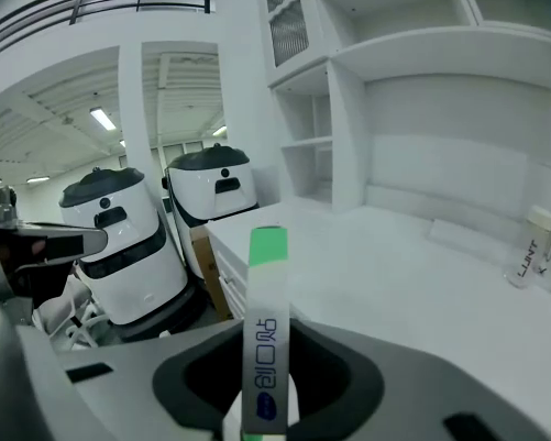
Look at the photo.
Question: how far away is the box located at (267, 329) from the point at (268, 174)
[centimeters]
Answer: about 125.0 cm

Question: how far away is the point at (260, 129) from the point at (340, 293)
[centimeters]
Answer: about 126.6 cm

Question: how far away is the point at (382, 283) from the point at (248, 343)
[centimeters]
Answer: about 25.3 cm

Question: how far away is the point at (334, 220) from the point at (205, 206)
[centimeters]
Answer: about 75.6 cm

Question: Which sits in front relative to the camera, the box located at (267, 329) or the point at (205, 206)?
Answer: the box located at (267, 329)

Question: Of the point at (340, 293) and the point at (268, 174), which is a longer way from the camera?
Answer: the point at (268, 174)

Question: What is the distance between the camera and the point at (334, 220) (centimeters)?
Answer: about 52.1 cm

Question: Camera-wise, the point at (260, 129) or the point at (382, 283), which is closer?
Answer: the point at (382, 283)

